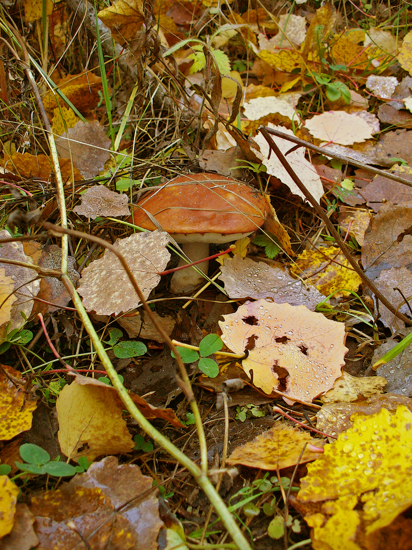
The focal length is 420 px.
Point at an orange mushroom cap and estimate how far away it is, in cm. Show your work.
Position in the image: (202, 207)
Opposite edges: (133, 208), (267, 206)
Span in the image = √((267 - 133)² + (208 - 206)²) = 134 px
Actual span ≈ 8.0 cm
Distance from the camera = focal length · actual span / span in the image = 420 · 8.0 / 134 = 25.1 cm
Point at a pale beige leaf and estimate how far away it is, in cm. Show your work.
Position in the image: (265, 283)
Opposite edges: (220, 268), (322, 299)
Span in the image = √((322 - 220)² + (299 - 268)²) = 107 px
Actual span ≈ 6.9 cm
Distance from the camera = focal length · actual span / span in the image = 420 · 6.9 / 107 = 27.1 cm
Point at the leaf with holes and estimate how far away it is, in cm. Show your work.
Position in the image: (286, 347)
Opposite edges: (223, 318), (340, 373)
Span in the image = √((340 - 223)² + (373 - 318)²) = 129 px
Actual span ≈ 6.9 cm
Distance from the camera = focal length · actual span / span in the image = 420 · 6.9 / 129 = 22.5 cm
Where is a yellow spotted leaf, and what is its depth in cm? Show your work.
Position in the image: (276, 448)
Opposite edges: (227, 459), (322, 441)
Span in the image = √((322 - 227)² + (459 - 441)²) = 97 px
Actual span ≈ 4.3 cm
Distance from the camera = focal length · actual span / span in the image = 420 · 4.3 / 97 = 18.6 cm
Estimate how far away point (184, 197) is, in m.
0.252
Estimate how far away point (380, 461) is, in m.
0.168
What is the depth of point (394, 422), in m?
0.176
